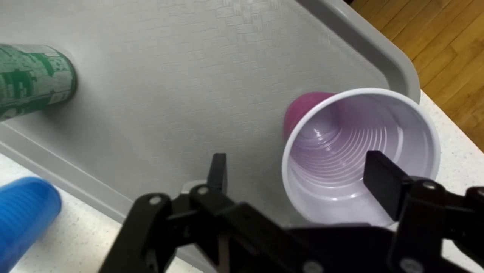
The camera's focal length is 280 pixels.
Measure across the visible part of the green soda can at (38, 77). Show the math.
True size: about 5.7 cm
Edges: (38, 45), (38, 110)
Size in pixels = 110 - 45 = 65 px
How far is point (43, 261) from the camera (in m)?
0.334
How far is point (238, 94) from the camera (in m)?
0.270
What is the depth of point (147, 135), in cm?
28.4
